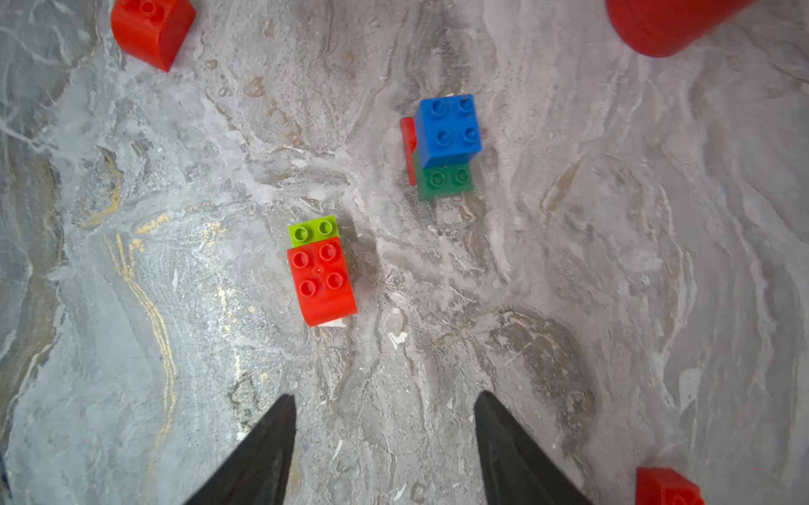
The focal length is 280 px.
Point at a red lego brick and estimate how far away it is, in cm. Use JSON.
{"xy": [318, 267], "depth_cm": 16.9}
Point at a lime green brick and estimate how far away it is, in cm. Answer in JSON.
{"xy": [316, 230], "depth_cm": 18.4}
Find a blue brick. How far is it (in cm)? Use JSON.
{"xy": [448, 132], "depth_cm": 15.9}
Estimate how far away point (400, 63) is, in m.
0.220
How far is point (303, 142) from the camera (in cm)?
20.9
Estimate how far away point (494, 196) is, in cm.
22.3
